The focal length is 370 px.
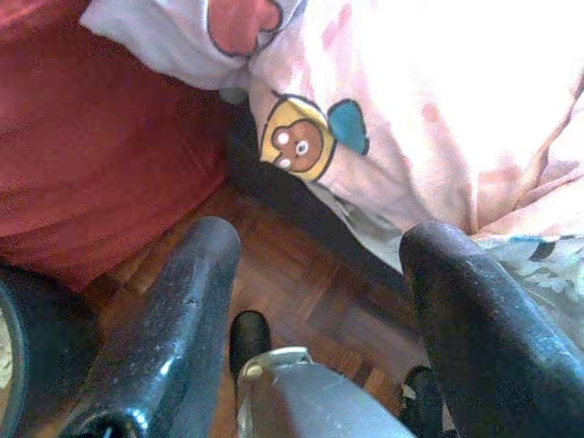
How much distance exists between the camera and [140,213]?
0.519 meters

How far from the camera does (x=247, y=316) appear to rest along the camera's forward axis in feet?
2.076

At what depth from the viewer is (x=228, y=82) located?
0.354 meters

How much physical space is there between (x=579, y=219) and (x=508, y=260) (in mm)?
65

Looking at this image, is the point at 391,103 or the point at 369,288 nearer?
the point at 391,103

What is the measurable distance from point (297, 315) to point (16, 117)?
0.497 metres

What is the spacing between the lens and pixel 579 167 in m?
0.255

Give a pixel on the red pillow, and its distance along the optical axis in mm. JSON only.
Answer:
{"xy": [109, 155], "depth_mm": 403}

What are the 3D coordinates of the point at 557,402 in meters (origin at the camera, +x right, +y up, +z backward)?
(0.038, -0.026, -0.052)

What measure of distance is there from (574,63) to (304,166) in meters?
0.236

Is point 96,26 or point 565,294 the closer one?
point 96,26

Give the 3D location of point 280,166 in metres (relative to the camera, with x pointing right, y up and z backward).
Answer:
(-0.010, 0.046, -0.331)

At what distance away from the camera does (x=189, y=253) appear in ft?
0.257

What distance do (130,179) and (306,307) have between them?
0.367 metres

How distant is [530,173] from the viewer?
0.280 metres

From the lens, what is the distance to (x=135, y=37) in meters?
0.272

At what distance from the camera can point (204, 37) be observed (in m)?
0.279

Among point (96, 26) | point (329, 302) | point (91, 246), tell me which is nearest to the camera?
point (96, 26)
